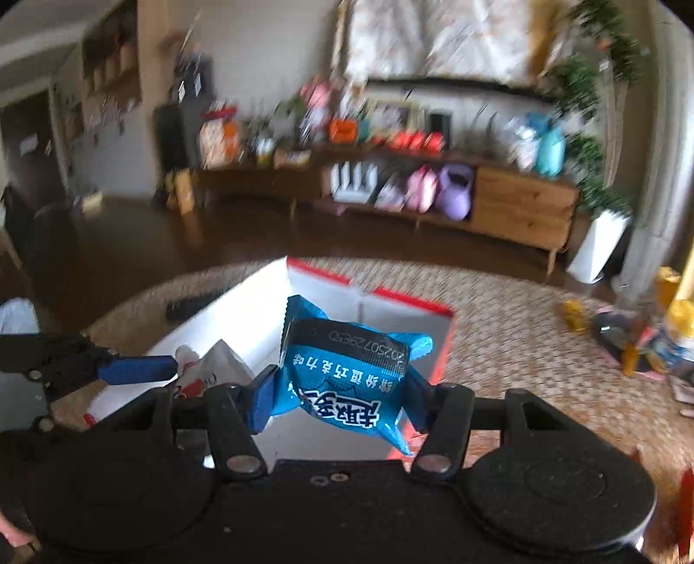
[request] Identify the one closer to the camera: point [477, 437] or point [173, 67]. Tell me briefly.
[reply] Point [477, 437].
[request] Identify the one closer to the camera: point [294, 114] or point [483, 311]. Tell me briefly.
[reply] Point [483, 311].
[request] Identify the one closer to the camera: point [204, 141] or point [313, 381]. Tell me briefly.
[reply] Point [313, 381].
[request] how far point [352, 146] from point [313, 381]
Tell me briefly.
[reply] Roughly 1.64 meters.
